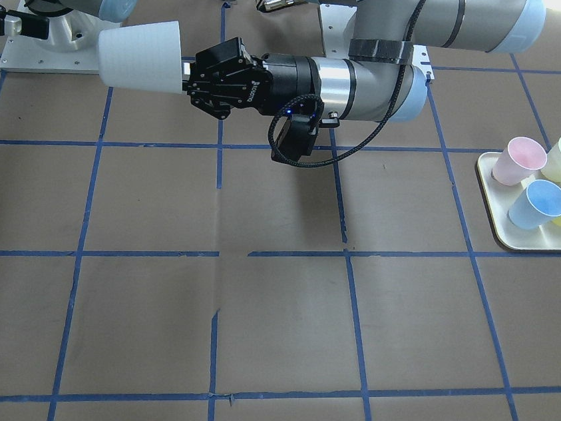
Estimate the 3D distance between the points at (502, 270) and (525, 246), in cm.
7.0
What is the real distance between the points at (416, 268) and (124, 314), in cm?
53.0
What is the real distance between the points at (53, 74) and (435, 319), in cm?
93.6
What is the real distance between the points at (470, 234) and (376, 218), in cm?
18.1
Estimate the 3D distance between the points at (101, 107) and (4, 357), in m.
0.518
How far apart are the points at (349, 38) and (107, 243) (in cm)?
72.1
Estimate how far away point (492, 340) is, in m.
0.798
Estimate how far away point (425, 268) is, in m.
0.859
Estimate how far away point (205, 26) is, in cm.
114.4
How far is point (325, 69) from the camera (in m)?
0.548
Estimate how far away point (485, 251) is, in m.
0.877
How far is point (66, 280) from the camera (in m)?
0.814
